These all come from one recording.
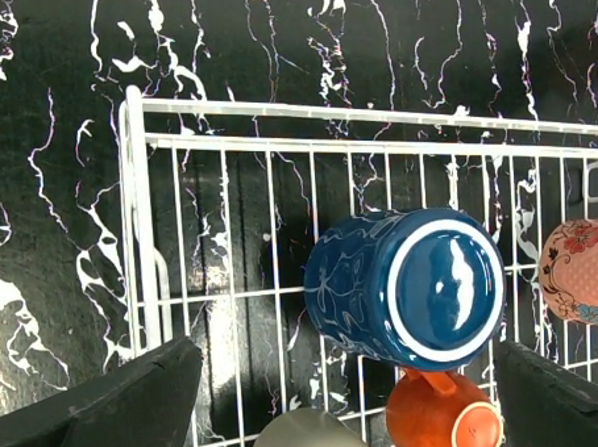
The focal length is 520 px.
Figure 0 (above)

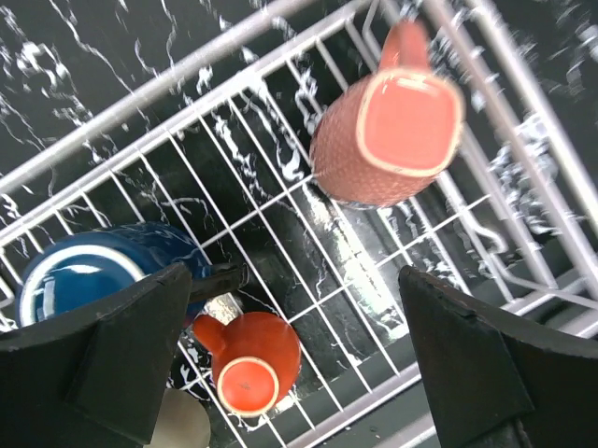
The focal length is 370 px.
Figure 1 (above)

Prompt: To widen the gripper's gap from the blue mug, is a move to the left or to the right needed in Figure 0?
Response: left

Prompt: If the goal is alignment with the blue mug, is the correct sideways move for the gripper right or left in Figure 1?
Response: left

